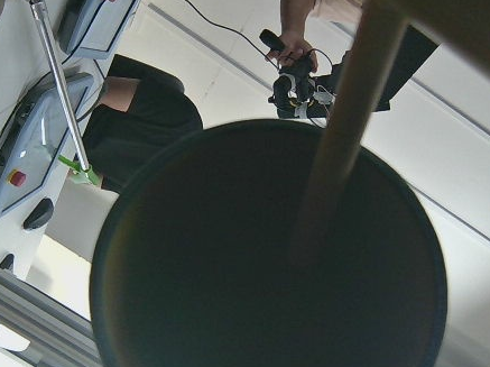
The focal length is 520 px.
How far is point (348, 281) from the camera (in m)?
0.137
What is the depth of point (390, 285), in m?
0.135
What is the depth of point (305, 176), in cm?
13.0
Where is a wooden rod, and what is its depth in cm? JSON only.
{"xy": [382, 25], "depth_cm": 10.7}
